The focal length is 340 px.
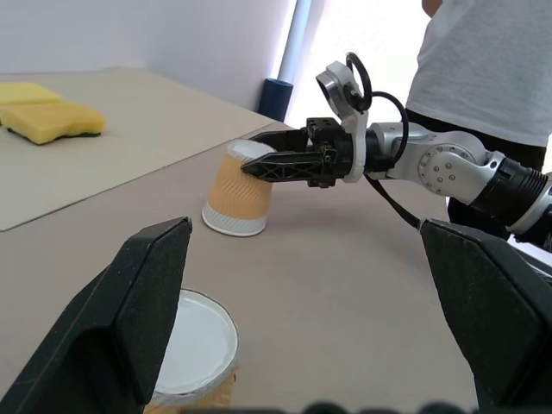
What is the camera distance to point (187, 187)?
422 mm

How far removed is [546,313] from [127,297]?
0.074m

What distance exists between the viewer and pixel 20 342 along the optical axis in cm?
20.4

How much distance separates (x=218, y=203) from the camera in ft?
1.162

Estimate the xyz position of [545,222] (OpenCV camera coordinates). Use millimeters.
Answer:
(258, 14, 321)

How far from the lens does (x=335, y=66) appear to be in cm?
31.7

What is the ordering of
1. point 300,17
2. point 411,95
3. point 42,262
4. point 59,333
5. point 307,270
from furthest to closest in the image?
point 300,17
point 411,95
point 307,270
point 42,262
point 59,333

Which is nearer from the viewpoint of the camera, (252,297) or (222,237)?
(252,297)

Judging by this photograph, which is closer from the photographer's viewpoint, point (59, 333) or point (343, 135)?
point (59, 333)

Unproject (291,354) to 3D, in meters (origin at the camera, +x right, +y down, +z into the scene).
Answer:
(0.012, 0.106, 0.245)

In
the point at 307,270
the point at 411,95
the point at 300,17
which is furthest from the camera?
the point at 300,17

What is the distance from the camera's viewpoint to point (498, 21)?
0.737 m

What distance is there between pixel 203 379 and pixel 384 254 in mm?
301

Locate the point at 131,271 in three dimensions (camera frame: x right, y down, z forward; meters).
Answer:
(-0.028, 0.012, 0.067)

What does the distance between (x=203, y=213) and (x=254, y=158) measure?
8.5cm

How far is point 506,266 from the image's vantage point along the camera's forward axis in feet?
0.226

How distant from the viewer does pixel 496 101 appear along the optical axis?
0.778m

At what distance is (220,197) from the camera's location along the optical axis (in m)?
0.352

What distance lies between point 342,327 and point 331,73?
22.6 cm

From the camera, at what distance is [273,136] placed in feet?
1.310

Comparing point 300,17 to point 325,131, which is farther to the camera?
point 300,17

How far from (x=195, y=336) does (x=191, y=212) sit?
241 millimetres

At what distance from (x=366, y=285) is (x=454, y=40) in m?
0.732
